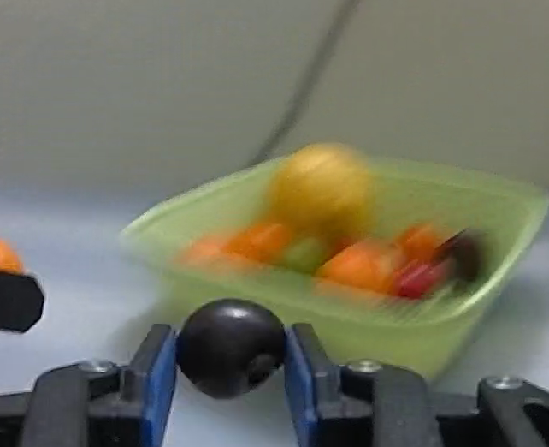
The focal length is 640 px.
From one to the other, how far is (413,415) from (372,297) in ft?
0.60

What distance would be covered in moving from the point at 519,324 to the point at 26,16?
0.45 meters

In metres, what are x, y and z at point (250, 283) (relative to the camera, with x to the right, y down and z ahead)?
(-0.010, 0.023, 0.251)

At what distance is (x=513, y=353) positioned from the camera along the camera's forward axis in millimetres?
278

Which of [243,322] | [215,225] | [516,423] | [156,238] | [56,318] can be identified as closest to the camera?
[516,423]

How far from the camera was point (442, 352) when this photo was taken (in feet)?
0.78

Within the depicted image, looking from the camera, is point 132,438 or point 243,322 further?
point 243,322

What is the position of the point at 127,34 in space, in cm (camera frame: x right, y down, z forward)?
(-11.9, -15.4, 49.3)

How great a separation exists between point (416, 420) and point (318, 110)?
0.43 m

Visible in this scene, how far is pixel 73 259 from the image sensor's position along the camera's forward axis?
0.39 metres

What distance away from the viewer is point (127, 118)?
1.712ft

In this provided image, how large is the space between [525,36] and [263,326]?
1.324 feet

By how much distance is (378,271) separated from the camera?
0.891ft

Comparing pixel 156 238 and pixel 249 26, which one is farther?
pixel 249 26

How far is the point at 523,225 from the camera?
309 mm

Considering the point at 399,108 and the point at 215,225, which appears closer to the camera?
the point at 215,225

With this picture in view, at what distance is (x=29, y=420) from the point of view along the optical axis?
78mm

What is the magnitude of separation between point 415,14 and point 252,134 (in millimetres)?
162

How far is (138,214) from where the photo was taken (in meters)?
0.48

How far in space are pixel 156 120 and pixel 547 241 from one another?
0.32 meters

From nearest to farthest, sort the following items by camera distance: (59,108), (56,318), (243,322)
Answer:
(243,322), (56,318), (59,108)

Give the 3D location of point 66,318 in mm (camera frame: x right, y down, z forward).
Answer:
(-109, 51, 320)

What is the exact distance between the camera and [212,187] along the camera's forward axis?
352mm
